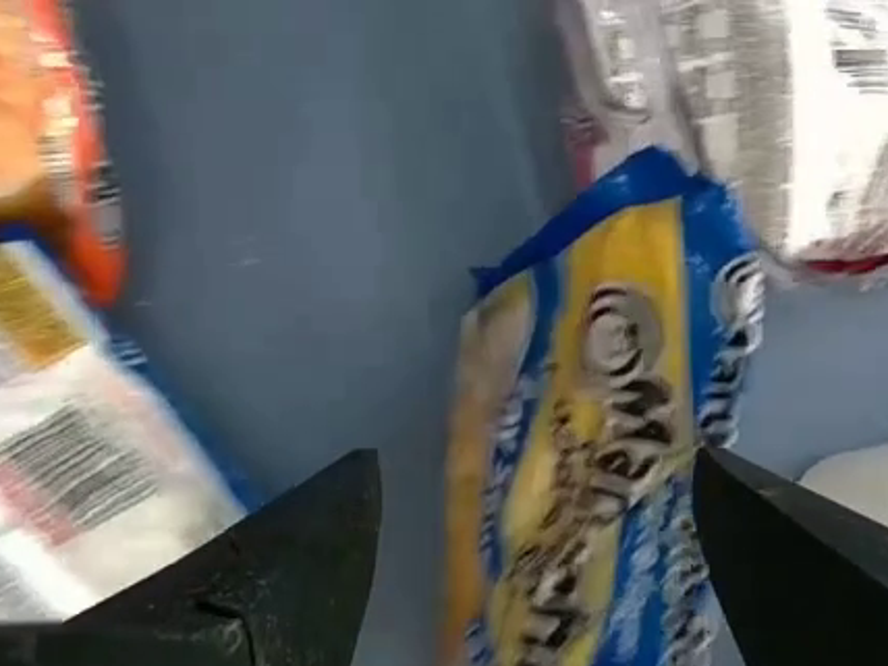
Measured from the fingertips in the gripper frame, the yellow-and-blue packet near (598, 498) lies 1.0 centimeters to the right, 1.2 centimeters down and 1.6 centimeters forward.
